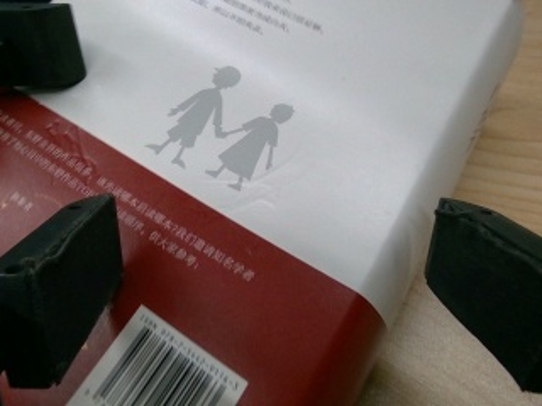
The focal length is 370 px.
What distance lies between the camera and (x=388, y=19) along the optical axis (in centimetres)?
12.6

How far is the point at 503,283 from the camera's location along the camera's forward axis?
0.233ft

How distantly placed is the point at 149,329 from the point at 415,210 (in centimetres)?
7.3

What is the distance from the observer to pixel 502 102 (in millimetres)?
197

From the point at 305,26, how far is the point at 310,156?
57 mm

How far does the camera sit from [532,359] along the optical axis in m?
0.066

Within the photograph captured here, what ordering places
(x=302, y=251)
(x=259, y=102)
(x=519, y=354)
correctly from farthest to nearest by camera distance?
1. (x=259, y=102)
2. (x=302, y=251)
3. (x=519, y=354)

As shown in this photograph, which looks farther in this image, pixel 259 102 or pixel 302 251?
pixel 259 102

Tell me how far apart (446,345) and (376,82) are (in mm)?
88

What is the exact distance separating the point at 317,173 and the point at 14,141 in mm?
98

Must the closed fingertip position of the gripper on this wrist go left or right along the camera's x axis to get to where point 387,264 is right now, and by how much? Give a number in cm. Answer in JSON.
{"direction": "right", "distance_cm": 2.8}

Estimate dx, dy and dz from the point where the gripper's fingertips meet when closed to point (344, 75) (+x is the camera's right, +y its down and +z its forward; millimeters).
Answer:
(22, -45, 1)

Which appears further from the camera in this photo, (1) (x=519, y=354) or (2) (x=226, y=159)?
(2) (x=226, y=159)

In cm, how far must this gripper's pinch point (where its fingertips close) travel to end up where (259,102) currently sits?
3.8

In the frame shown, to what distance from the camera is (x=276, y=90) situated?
0.378 feet

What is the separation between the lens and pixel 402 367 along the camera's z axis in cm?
12.2

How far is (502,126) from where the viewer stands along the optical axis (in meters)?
0.186

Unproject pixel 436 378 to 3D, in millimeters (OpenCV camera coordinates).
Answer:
(51, 55, 119)

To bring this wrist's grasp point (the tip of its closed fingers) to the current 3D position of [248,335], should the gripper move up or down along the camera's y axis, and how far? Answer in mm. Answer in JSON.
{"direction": "down", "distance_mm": 27}

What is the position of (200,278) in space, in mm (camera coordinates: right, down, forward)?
(-19, 20, 98)

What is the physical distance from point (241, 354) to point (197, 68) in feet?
0.299

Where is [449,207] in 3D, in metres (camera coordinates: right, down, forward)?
(0.039, 0.001, 0.084)

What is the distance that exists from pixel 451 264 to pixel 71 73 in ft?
0.412

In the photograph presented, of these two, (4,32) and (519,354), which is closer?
(519,354)

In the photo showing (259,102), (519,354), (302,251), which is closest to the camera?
(519,354)

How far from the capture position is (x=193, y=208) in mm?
105

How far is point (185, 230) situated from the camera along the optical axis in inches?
4.05
